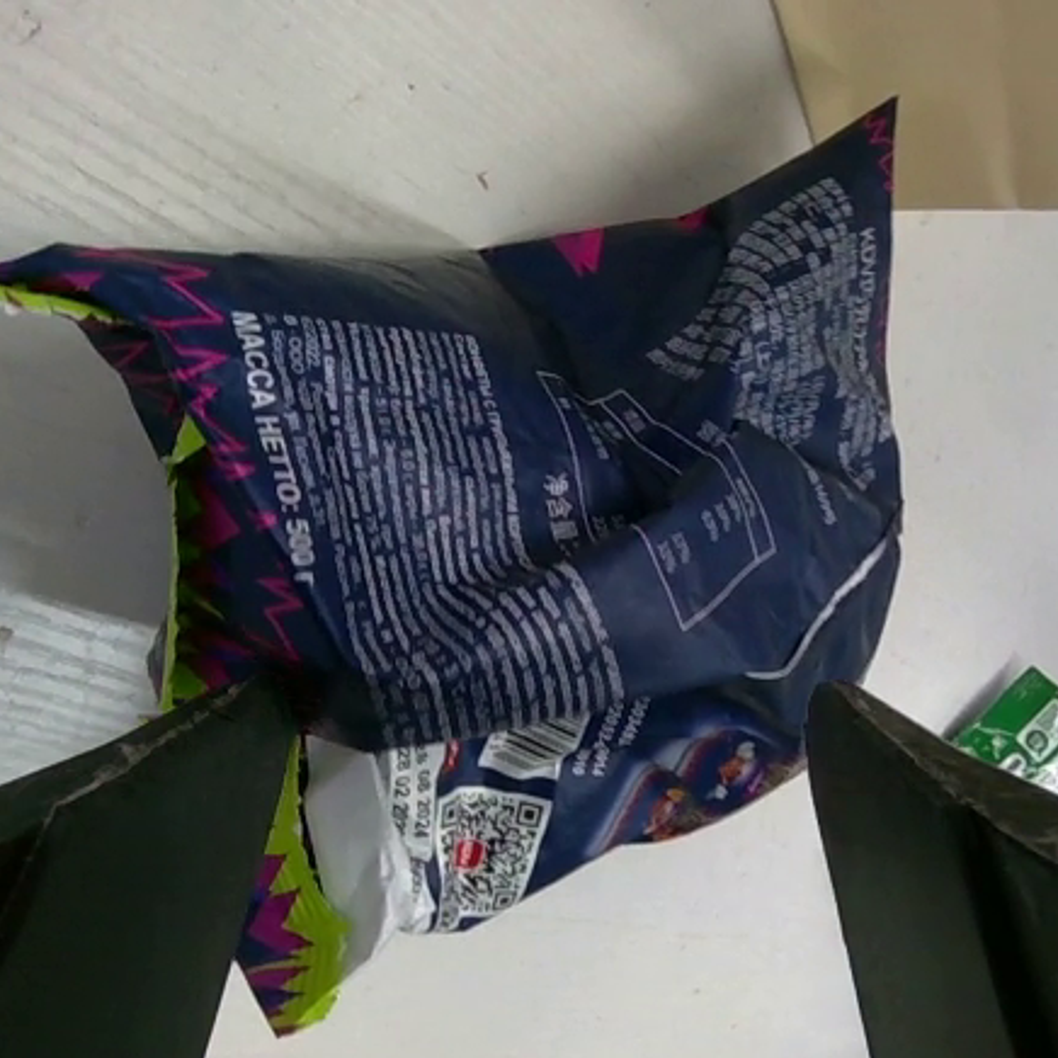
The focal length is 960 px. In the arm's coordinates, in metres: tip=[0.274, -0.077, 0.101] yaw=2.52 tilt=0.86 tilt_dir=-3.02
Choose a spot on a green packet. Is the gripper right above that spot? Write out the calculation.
Green packet: pixel (1022, 734)
Going straight down, the gripper lands at: (529, 691)
Error right in the picture ≈ 0.315 m
Error up in the picture ≈ -0.140 m
Picture right, in the arm's axes = (cos(yaw), sin(yaw)) = (cos(2.52), sin(2.52)) = (-0.813, 0.582)
Picture up, in the arm's axes = (-sin(yaw), cos(yaw)) = (-0.582, -0.813)
Move = error right × picture right + error up × picture up = 0.315 × (-0.813, 0.582) + (-0.140) × (-0.582, -0.813) = (-0.175, 0.297) m
Target = tip + move = (0.274, -0.077) + (-0.175, 0.297) = (0.099, 0.220) m
Length of the move = √((-0.175)² + 0.297²) = 0.345 m
Lined up (within 0.02 m)? 0.345 ≥ 0.02, so no
